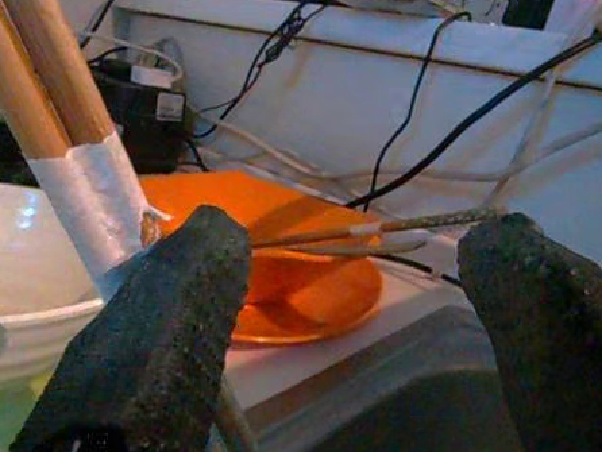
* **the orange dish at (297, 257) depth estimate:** 33 cm
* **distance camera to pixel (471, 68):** 46 cm
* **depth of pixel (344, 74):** 55 cm
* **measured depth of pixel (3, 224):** 28 cm
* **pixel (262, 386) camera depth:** 30 cm
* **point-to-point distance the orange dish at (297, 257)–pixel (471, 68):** 26 cm
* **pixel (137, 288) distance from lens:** 8 cm
